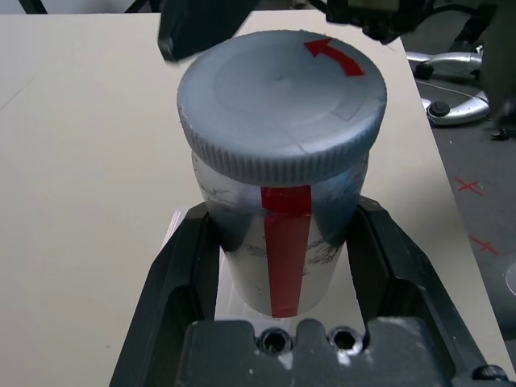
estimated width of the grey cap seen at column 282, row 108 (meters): 0.047
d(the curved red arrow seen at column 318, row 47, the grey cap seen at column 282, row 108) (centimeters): 2.4
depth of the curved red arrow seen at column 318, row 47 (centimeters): 8.2
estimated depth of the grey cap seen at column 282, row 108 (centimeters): 7.1
